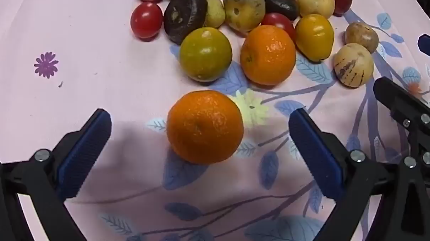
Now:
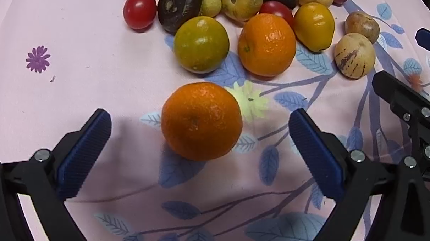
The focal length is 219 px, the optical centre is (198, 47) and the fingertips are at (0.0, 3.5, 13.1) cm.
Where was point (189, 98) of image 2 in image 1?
[194, 105]
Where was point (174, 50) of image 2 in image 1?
[179, 58]
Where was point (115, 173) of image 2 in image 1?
[119, 175]
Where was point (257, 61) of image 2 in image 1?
[258, 70]
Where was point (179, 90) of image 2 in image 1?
[184, 98]
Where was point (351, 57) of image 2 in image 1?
[350, 66]
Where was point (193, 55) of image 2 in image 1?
[198, 64]
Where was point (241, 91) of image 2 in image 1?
[242, 99]
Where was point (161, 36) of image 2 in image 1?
[167, 46]
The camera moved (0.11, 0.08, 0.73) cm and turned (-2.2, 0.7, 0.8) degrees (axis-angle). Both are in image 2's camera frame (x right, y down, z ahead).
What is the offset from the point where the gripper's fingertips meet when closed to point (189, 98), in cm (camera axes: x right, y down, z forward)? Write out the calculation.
Same point in image 1: (194, 105)
Lens distortion: small
With the camera's turn undone = (194, 105) rotated by (2.2, -0.7, -0.8) degrees = (192, 96)
Disparity in x = 192 - 189 = 3 px, too small to triangulate
Estimated depth ≈ 11.2 cm
Right of the camera = (x - centre x) · depth / focal length = (189 - 198) · 11.2 / 219 = -0.5 cm
Down from the camera = (y - centre y) · depth / focal length = (98 - 47) · 11.2 / 219 = 2.6 cm
From the fingertips = (right, down, depth) - fingertips = (-0.5, 2.6, 11.2) - (0.0, 3.5, 13.1) = (-0.5, -0.9, -1.9) cm
Between the fingers? maybe
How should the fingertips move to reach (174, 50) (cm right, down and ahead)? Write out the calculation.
Same point in image 1: (179, 58)
Lens distortion: small
With the camera's turn undone = (179, 58) rotated by (2.2, -0.7, -0.8) degrees = (176, 50)
Disparity in x = 176 - 174 = 2 px, too small to triangulate
Estimated depth ≈ 14.6 cm
Right of the camera = (x - centre x) · depth / focal length = (174 - 198) · 14.6 / 219 = -1.6 cm
Down from the camera = (y - centre y) · depth / focal length = (50 - 47) · 14.6 / 219 = 0.2 cm
From the fingertips = (right, down, depth) - fingertips = (-1.6, 0.2, 14.6) - (0.0, 3.5, 13.1) = (-1.6, -3.3, 1.5) cm
Between the fingers? no
